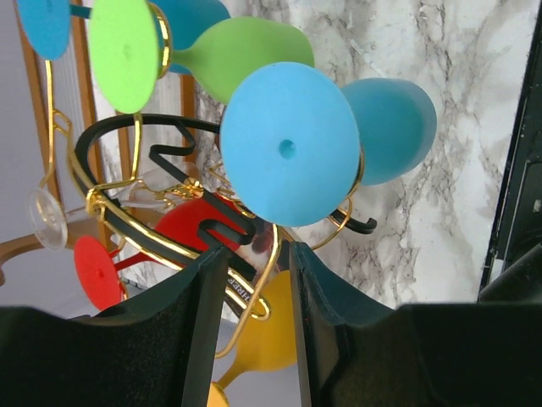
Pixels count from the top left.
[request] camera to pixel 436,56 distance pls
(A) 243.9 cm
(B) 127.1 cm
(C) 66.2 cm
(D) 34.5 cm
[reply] D
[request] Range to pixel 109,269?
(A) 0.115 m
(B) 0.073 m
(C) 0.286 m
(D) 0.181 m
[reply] C
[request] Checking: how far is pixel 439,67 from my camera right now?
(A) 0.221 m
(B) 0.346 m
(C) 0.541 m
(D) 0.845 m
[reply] B
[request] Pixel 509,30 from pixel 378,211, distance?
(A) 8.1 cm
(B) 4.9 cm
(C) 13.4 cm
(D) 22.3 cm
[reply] D
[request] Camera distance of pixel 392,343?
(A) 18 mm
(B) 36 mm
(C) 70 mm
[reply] B
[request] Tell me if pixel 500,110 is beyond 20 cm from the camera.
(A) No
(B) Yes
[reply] B
